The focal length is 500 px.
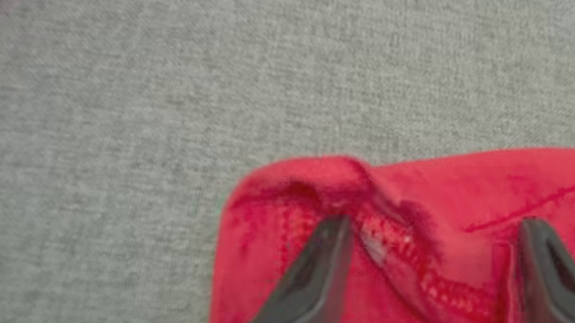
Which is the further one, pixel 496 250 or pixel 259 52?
pixel 259 52

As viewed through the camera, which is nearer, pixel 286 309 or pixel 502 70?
pixel 286 309

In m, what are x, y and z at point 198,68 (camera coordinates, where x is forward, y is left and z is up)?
(0.121, 0.019, 0.020)

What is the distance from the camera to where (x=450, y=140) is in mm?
115

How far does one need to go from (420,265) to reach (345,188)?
0.022 m

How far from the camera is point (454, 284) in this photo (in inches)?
3.71

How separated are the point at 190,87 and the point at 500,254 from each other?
0.249 feet

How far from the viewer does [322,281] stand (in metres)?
0.086

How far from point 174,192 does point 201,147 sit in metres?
0.011

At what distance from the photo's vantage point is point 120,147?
111 millimetres

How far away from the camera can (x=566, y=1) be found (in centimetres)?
14.0

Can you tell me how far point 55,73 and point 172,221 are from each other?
4.1 cm

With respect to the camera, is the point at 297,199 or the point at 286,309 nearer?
the point at 286,309

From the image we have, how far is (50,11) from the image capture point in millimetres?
126

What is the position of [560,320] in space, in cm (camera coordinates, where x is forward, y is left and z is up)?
(7.0, -4.3, -2.5)

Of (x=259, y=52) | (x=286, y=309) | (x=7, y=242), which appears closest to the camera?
(x=286, y=309)

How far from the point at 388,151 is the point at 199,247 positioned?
45 millimetres

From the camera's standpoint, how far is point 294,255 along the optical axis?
0.100m

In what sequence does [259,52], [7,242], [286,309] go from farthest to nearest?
1. [259,52]
2. [7,242]
3. [286,309]

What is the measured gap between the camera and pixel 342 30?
0.128 meters

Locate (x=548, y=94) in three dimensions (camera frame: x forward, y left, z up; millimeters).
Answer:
(123, -69, 19)

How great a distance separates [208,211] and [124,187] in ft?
0.054

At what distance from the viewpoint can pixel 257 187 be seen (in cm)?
10.4
